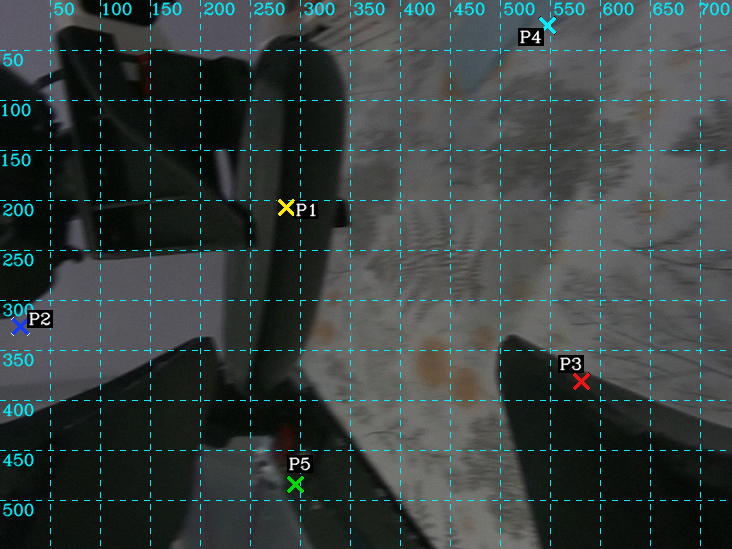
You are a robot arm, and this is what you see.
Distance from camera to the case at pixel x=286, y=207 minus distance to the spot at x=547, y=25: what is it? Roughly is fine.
-0.15 m
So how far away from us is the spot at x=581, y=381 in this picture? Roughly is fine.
0.10 m
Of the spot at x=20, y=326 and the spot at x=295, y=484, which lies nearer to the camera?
The spot at x=295, y=484
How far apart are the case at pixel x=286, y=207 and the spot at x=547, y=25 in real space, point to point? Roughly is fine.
0.27 m
